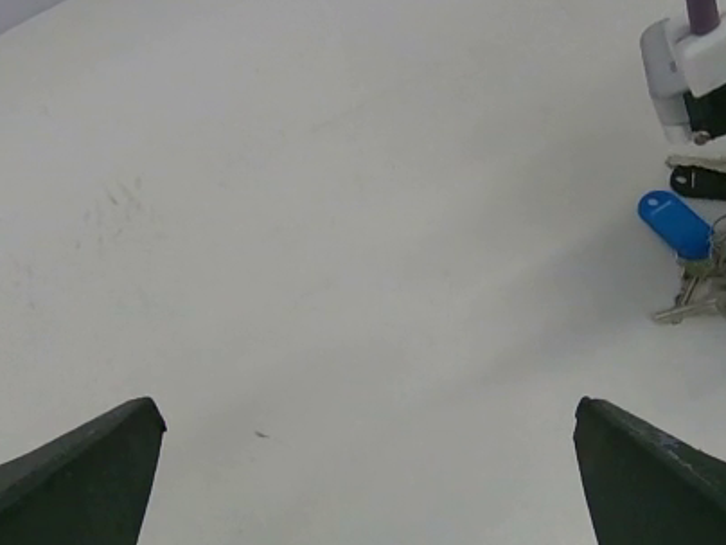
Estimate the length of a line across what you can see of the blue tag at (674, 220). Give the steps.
Real span ≈ 4.5 cm
Edge pixels: (649, 194), (708, 254)
Apparent span = sqrt((708 - 649)^2 + (254 - 194)^2) = 84 px
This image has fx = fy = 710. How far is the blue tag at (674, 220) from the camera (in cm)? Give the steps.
Depth = focal length * real span / apparent span = 710 * 4.5 / 84 = 38.0 cm
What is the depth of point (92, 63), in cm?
53.9
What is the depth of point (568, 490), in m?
0.329
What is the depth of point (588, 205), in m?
0.388
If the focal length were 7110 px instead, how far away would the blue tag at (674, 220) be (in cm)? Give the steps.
Depth = focal length * real span / apparent span = 7110 * 4.5 / 84 = 380.9 cm
